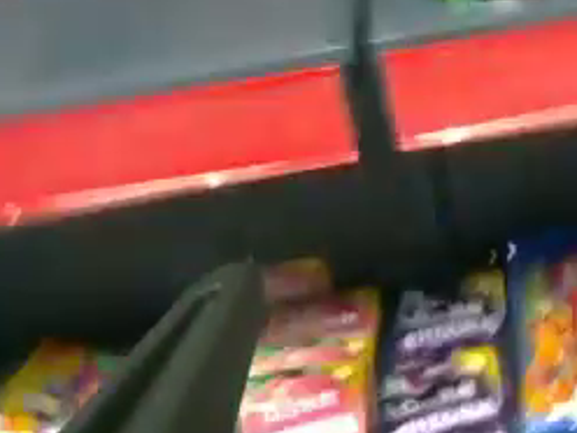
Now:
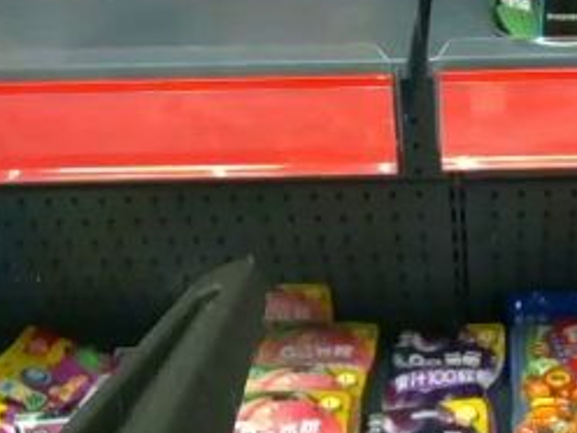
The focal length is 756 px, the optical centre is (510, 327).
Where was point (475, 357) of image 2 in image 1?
[478, 306]
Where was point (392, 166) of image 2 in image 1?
[352, 152]
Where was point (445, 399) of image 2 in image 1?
[454, 352]
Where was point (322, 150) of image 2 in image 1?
[282, 148]
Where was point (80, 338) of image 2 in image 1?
[96, 342]
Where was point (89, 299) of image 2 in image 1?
[95, 303]
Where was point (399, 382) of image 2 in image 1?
[407, 342]
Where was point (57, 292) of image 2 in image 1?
[62, 301]
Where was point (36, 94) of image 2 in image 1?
out of view
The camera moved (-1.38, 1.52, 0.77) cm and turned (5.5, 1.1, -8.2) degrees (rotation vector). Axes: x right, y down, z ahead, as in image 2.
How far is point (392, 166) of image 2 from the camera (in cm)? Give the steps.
Match in image 1: (352, 152)
Lens distortion: small
With the camera's turn undone = (352, 152) rotated by (-5.5, -1.1, 8.2) degrees = (361, 205)
Parallax in y = 205 - 166 = 39 px
Pixels from centre = 205 - 327 = -122 px
Depth = (focal length * move down - pixels from centre * move ahead) / parallax = (756 * 1.52 - (-122) * 0.77) / 39 = (1149.12 - (-93.94)) / 39 = 1243.06 / 39 = 31.9 cm
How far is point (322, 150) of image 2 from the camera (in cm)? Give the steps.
Match in image 1: (282, 148)
Lens distortion: small
With the camera's turn undone = (282, 148) rotated by (-5.5, -1.1, 8.2) degrees = (293, 191)
Parallax in y = 191 - 150 = 41 px
Pixels from centre = 191 - 327 = -136 px
Depth = (focal length * move down - pixels from centre * move ahead) / parallax = (756 * 1.52 - (-136) * 0.77) / 41 = (1149.12 - (-104.72)) / 41 = 1253.84 / 41 = 30.6 cm
